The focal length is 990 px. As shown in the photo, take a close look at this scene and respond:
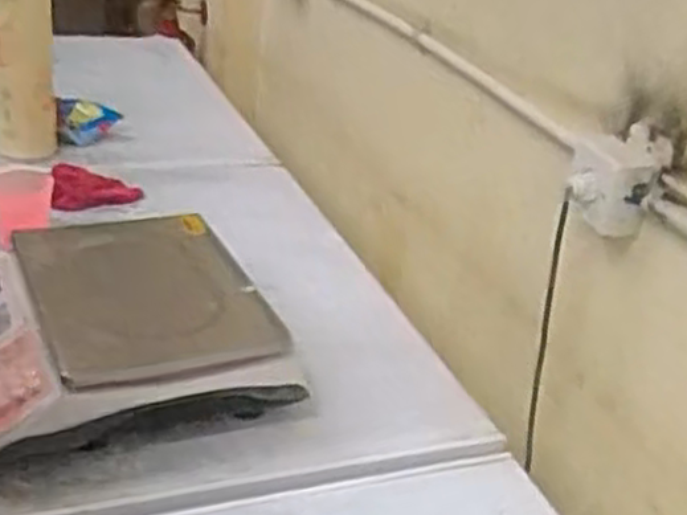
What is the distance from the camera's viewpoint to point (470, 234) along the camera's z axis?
1.49m

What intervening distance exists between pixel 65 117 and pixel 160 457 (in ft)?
2.96

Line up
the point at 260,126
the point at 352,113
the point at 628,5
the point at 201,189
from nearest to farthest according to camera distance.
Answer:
the point at 628,5
the point at 201,189
the point at 352,113
the point at 260,126

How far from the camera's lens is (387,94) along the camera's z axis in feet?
5.34

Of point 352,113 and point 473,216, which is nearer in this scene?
point 473,216

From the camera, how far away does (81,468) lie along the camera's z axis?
96.7 centimetres

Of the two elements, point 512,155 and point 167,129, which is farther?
point 167,129

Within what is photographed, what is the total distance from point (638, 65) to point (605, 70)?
0.07 meters

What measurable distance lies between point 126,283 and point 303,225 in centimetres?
38.0

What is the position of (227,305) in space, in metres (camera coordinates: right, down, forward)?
(-0.125, 0.051, 1.067)

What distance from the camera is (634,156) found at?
3.510ft

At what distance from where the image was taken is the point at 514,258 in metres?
1.45

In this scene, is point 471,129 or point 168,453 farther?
point 471,129

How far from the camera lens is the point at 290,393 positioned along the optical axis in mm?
1038

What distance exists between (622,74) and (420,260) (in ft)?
1.79

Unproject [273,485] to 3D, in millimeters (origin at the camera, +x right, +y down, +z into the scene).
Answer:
(-70, 229, 990)

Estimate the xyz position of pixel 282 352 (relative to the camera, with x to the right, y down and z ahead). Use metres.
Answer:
(-0.063, 0.099, 1.027)

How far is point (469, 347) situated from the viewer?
156.5 cm

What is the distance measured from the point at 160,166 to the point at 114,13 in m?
1.16

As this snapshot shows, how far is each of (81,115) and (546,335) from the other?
0.96 m

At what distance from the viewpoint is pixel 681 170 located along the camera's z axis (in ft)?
3.37

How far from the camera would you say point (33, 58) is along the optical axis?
1.65 m

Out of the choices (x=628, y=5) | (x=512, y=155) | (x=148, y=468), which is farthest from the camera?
(x=512, y=155)
